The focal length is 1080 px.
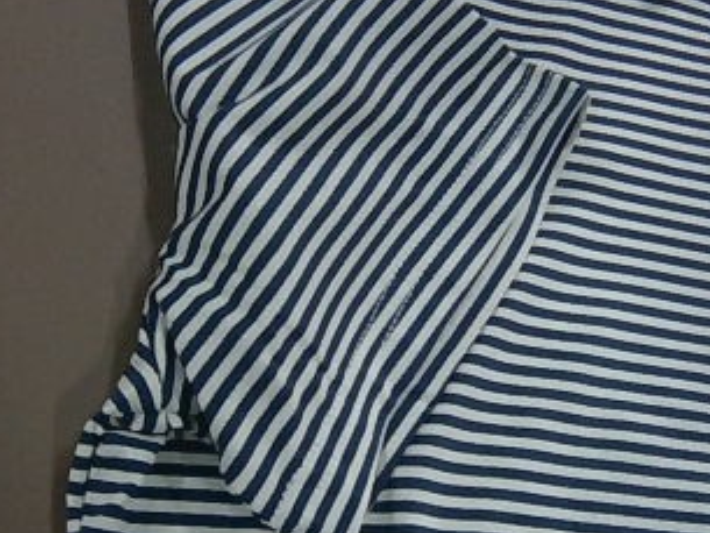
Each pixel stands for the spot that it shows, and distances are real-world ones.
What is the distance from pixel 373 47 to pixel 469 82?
3.1 cm

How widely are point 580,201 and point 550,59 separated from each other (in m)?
0.05

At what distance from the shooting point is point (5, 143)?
0.29 meters

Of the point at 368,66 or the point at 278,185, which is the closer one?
the point at 278,185

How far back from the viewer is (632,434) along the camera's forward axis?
1.036 ft

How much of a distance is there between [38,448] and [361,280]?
0.320 feet

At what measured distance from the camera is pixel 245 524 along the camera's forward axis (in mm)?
268

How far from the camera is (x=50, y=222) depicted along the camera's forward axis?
0.928 feet

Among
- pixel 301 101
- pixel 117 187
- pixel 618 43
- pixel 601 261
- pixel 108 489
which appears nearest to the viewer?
pixel 108 489

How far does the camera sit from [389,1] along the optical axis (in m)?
0.33

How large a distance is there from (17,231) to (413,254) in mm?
107

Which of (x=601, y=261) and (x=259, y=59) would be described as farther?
(x=601, y=261)

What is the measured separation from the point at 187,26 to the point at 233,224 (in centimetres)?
6.1

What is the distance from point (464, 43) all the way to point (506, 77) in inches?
0.66

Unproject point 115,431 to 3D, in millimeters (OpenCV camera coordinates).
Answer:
(-59, 41, 265)

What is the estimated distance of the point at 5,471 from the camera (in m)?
0.26

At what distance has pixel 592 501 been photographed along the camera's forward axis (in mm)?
304

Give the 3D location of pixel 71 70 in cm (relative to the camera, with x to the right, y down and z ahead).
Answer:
(-7.7, -5.3, 30.2)

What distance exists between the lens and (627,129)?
14.23 inches

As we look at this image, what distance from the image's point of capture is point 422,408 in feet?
0.95

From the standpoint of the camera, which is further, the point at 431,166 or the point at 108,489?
the point at 431,166

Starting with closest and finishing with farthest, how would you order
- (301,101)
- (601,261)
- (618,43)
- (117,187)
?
(117,187)
(301,101)
(601,261)
(618,43)

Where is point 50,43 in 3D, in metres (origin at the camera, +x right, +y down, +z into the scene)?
(-0.083, -0.060, 0.302)
